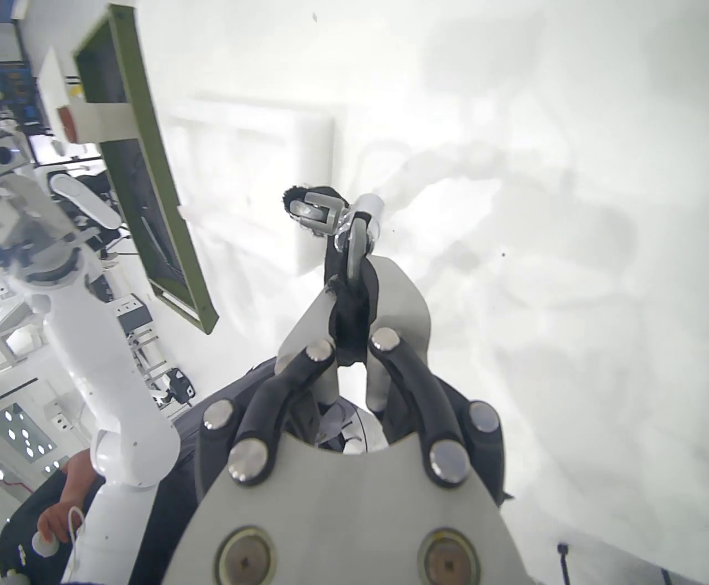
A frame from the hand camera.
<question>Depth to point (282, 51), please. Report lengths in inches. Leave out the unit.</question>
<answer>9.3</answer>
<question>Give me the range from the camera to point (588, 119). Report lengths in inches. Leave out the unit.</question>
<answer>5.7</answer>
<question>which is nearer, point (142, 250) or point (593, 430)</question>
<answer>point (593, 430)</answer>
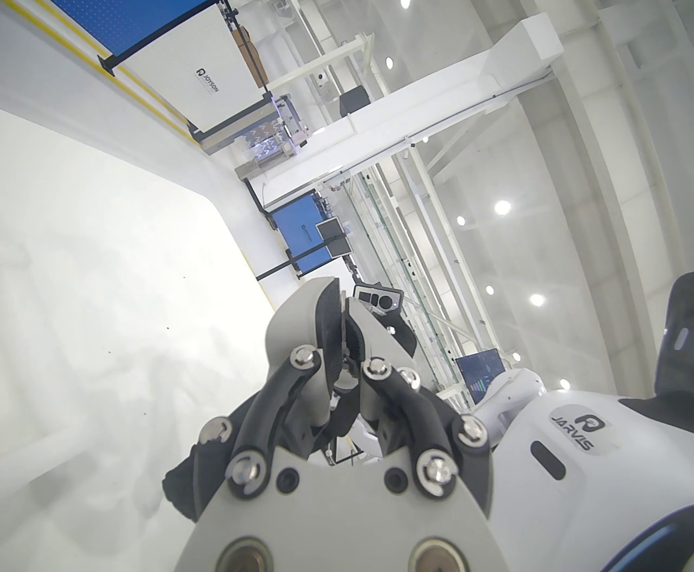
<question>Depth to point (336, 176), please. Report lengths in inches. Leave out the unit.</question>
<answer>167.0</answer>
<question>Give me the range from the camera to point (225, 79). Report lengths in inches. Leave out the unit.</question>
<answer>95.9</answer>
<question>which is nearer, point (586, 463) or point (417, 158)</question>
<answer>point (586, 463)</answer>
